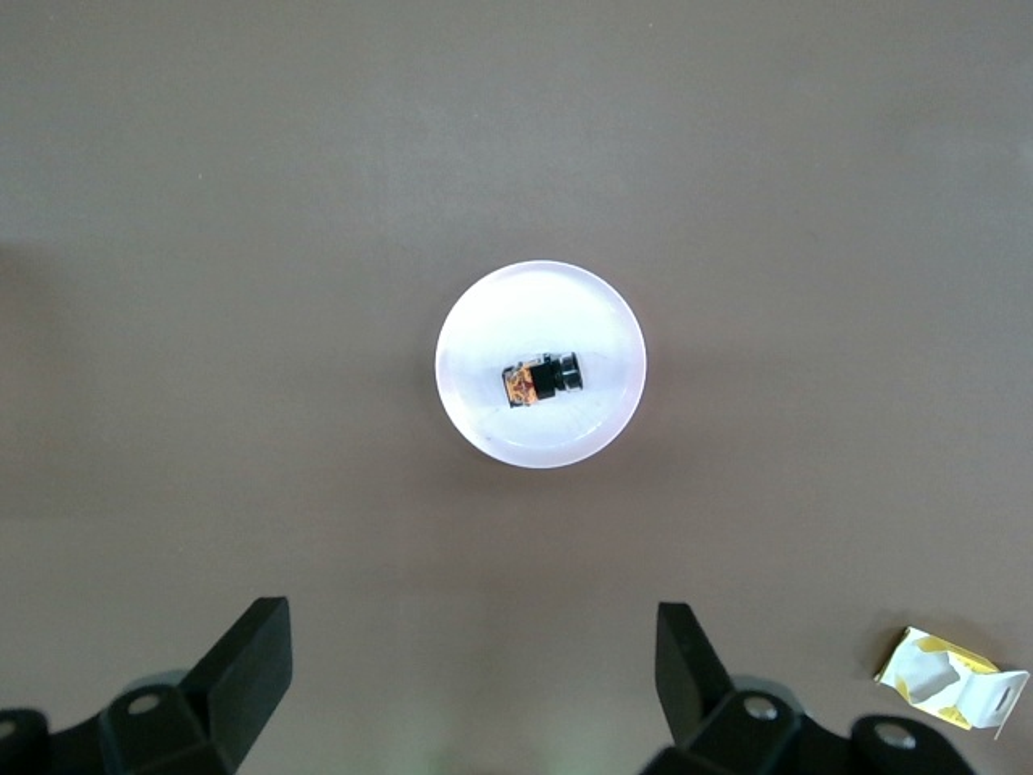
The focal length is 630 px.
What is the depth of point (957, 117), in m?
0.53
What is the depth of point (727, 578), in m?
0.61
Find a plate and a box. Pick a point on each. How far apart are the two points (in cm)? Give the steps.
Plate: at (528, 310), depth ≈ 55.6 cm
Box: at (948, 682), depth ≈ 61.6 cm
Difference across the image ≈ 55.3 cm
Depth difference = 61.6 - 55.6 = 6.0 cm
Total distance = sqrt(difference across the image^2 + depth difference^2) = sqrt(55.3^2 + 6.0^2) = 55.6 cm
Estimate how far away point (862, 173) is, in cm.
53.5
